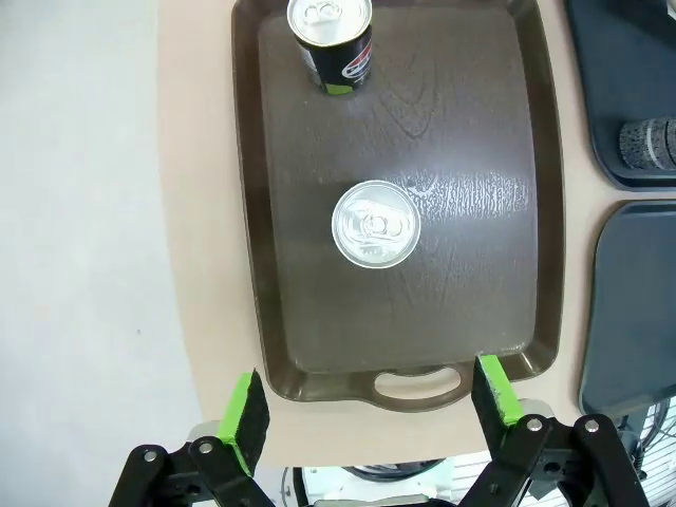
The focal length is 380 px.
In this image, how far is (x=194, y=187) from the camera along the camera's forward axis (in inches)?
13.09

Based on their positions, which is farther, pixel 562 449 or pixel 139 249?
pixel 139 249

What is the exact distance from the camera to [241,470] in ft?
0.276

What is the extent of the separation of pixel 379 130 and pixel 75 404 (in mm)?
1437

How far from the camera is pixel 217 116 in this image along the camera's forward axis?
1.039ft

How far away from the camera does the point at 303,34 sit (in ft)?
0.645

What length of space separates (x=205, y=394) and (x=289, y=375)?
10.5 cm

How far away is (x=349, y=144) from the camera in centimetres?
32.1

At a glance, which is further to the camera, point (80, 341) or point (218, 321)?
point (80, 341)

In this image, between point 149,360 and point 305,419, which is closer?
point 305,419

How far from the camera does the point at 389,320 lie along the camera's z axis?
1.170ft

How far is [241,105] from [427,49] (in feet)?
0.569

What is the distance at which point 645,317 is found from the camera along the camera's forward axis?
0.355 m

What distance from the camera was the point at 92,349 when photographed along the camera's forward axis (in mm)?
1052

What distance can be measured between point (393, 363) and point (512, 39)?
1.119ft

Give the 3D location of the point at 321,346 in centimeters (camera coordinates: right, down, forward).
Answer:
(-2.3, 7.2, 36.4)

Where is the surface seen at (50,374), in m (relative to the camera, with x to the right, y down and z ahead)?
(-1.099, 0.378, 1.085)

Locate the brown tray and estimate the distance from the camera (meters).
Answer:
(475,264), 0.343 meters
